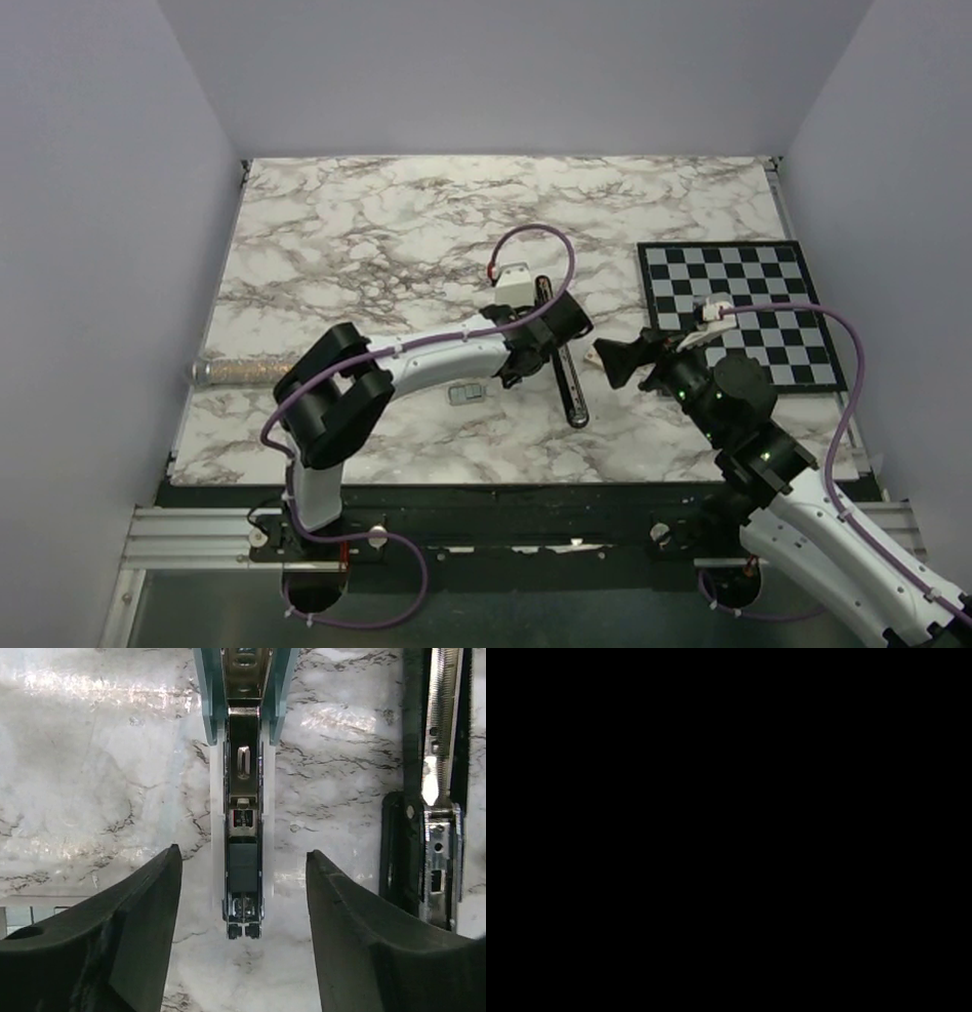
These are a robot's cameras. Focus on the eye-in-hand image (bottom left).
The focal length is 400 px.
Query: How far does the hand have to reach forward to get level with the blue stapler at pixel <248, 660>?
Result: Around 18 millimeters
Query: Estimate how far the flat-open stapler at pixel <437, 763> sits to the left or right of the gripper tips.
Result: Right 82 millimeters
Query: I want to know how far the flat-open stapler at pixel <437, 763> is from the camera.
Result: Around 172 millimeters
